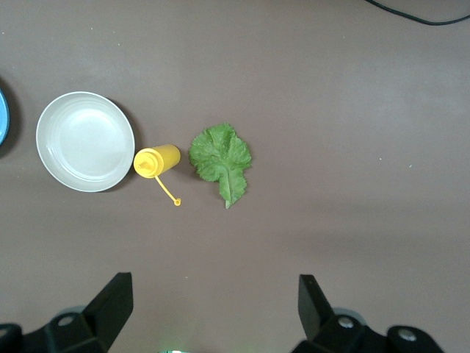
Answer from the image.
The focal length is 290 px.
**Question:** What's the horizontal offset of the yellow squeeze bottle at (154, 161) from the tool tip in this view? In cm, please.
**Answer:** Something like 11.3 centimeters to the left.

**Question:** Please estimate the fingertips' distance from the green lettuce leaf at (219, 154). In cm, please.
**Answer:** It measures 41.9 centimeters.

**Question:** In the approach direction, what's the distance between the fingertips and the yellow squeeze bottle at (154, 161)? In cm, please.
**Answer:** Roughly 28.0 centimeters.

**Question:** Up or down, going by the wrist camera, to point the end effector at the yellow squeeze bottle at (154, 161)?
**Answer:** I'd say up.

